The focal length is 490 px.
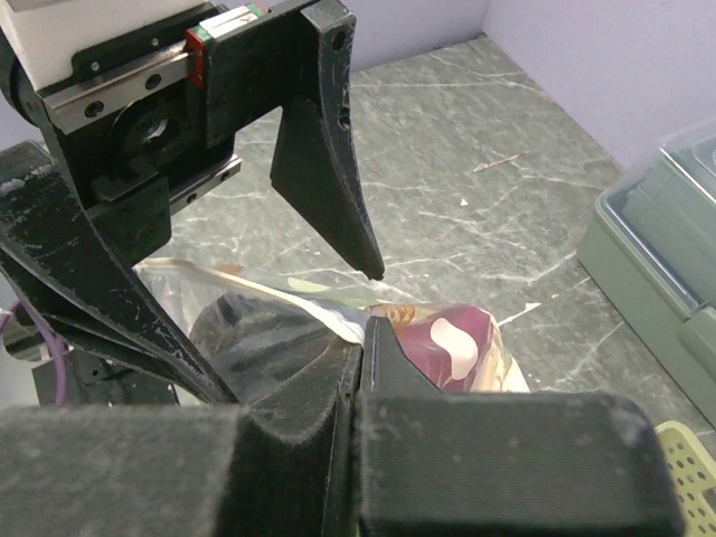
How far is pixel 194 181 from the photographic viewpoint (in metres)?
0.221

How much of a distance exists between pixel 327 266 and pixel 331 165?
0.419 meters

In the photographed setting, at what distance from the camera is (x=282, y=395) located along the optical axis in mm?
87

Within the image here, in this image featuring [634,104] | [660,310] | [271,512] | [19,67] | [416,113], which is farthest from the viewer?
[416,113]

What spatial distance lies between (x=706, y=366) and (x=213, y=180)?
1.694 ft

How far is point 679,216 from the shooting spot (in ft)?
1.556

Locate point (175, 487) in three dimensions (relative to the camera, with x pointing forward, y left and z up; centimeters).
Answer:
(3.1, 1.1, -1.4)

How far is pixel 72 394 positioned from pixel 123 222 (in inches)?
16.79

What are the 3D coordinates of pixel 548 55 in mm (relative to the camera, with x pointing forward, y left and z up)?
(792, -321, 359)

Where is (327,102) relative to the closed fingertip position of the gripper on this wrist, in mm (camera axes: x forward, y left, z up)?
(45, 16, 84)

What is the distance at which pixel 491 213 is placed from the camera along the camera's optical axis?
67.7 cm

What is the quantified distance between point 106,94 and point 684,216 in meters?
0.520

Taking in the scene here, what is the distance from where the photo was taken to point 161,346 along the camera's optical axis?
170 mm

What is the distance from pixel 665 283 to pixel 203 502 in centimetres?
57.6

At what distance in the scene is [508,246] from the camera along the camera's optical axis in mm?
648

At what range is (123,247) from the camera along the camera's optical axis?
0.197 meters

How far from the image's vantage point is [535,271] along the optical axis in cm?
62.8

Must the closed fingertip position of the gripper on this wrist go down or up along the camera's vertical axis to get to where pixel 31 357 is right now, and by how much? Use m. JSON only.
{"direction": "down", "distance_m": 0.079}

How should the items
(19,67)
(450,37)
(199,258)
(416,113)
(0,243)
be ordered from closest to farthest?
1. (0,243)
2. (19,67)
3. (199,258)
4. (416,113)
5. (450,37)

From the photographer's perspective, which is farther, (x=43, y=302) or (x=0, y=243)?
(x=43, y=302)

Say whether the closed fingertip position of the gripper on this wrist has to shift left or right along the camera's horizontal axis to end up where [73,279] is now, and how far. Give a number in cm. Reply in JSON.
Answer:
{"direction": "left", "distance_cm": 8.6}

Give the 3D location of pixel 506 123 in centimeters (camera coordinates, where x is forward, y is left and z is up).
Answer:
(77.6, -24.2, 23.7)

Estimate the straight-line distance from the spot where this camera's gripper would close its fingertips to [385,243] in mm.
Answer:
502

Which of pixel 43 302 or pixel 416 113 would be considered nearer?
pixel 43 302

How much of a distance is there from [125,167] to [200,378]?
0.264 feet

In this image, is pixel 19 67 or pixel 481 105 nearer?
pixel 19 67

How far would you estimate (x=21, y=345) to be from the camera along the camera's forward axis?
21.49 inches
